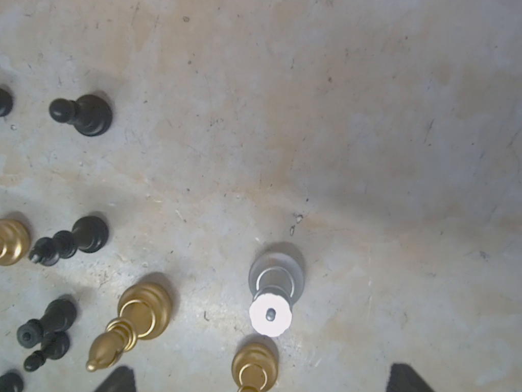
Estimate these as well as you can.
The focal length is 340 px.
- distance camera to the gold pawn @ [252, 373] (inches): 7.2
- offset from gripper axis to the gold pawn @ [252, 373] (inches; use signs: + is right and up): [-0.3, -3.3]
